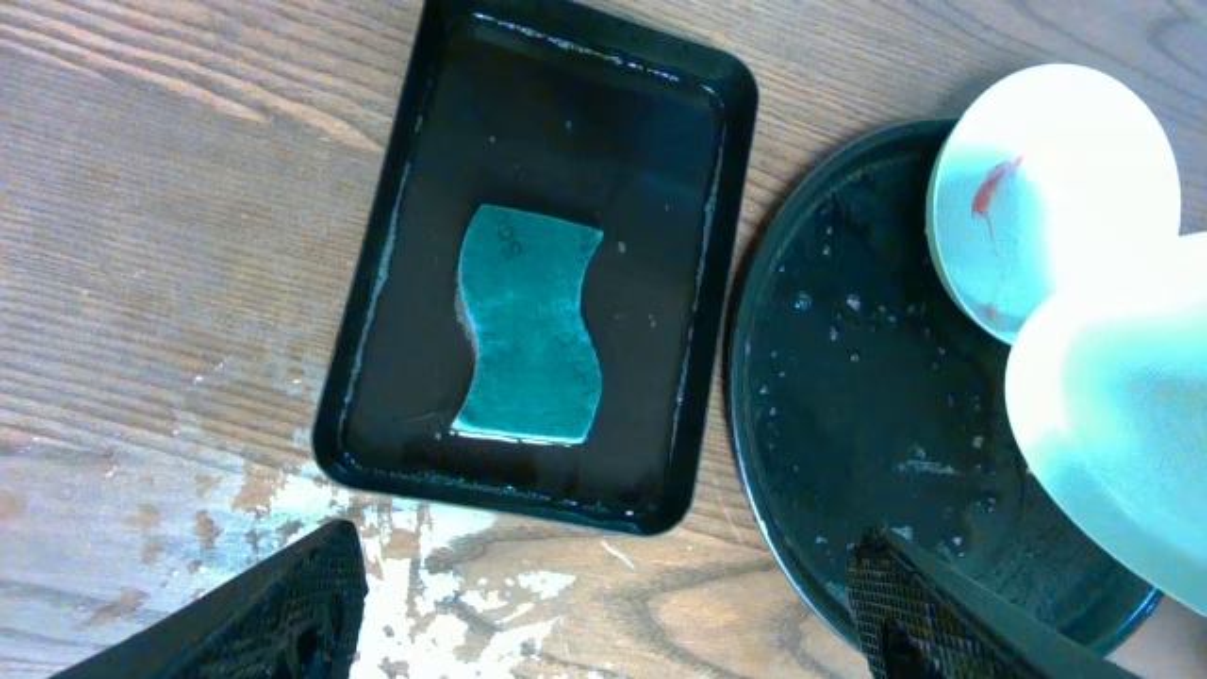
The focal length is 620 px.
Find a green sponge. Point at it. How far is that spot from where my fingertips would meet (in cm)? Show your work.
Where the fingertips would meet: pixel (603, 558), depth ≈ 9.5 cm
Green sponge: pixel (525, 251), depth ≈ 31.5 cm
Ahead = object depth - fingertip depth = 31.5 - 9.5 = 22.0 cm
Right of the fingertips ≈ -4.2 cm
Down from the fingertips ≈ -8.0 cm
Straight-line distance = √(ahead² + right² + down²) = √(22.0² + (-4.2)² + (-8.0)²) = 23.8 cm
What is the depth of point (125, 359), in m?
0.296
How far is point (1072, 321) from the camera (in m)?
0.275
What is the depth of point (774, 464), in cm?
36.1
